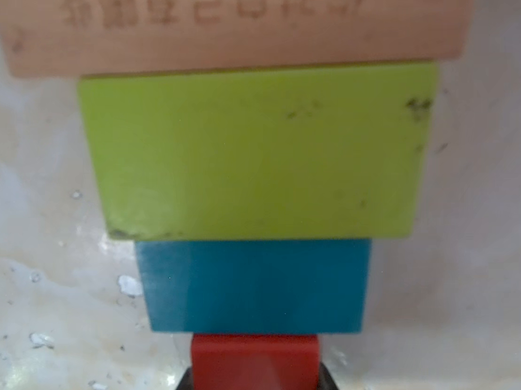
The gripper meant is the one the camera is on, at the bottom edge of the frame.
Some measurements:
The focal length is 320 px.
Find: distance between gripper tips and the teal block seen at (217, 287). 4.4 cm
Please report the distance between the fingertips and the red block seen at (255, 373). 2.4 cm
